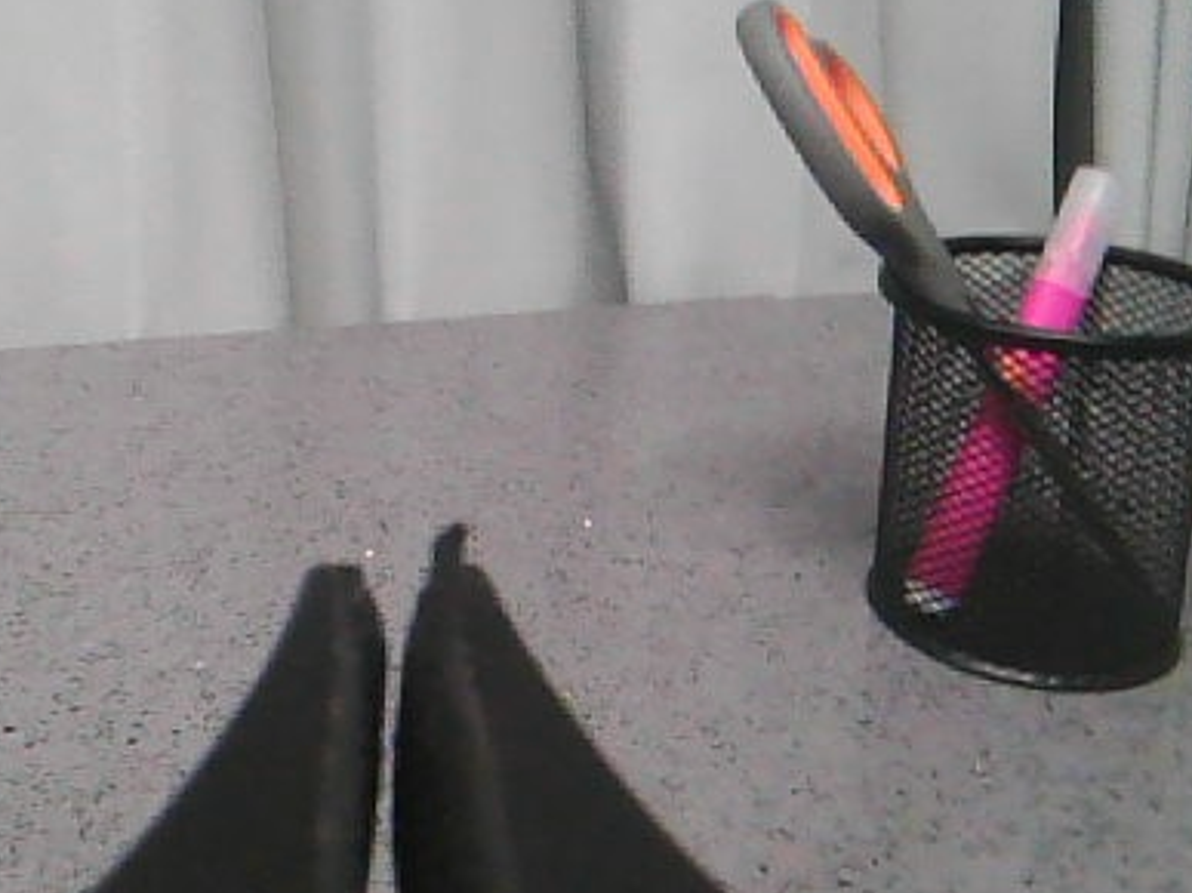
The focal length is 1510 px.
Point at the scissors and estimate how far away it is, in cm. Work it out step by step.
Pixel: (836, 124)
Opposite edges: (763, 1), (945, 305)
Size in the image = sqrt((945 - 763)**2 + (305 - 1)**2) = 354 px
True size ~ 9.2 cm
Distance from the camera = focal length * true size / size in the image = 1510 * 9.2 / 354 = 39.2 cm
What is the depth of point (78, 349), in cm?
62.4
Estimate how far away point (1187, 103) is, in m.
0.73
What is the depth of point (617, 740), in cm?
37.2
